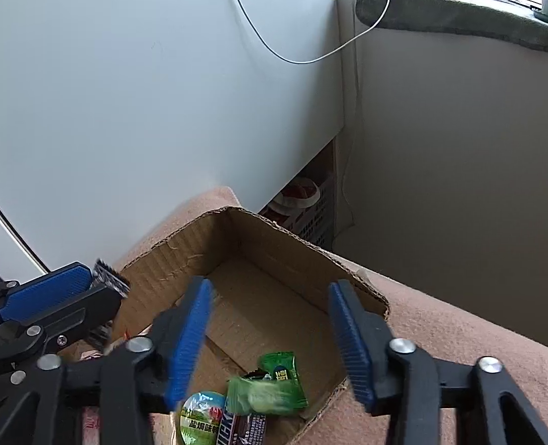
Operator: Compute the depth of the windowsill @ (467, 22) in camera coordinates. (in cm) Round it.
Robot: 36 cm.
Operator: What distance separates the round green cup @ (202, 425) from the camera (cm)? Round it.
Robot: 17 cm.
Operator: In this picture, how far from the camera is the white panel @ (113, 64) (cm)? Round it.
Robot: 24 cm.
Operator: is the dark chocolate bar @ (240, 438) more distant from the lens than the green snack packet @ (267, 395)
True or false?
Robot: False.
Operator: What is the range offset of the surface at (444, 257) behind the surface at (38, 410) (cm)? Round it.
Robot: 67 cm.
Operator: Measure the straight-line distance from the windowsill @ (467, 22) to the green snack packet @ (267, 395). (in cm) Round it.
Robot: 58 cm.
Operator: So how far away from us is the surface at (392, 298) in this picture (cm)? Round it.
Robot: 24 cm.
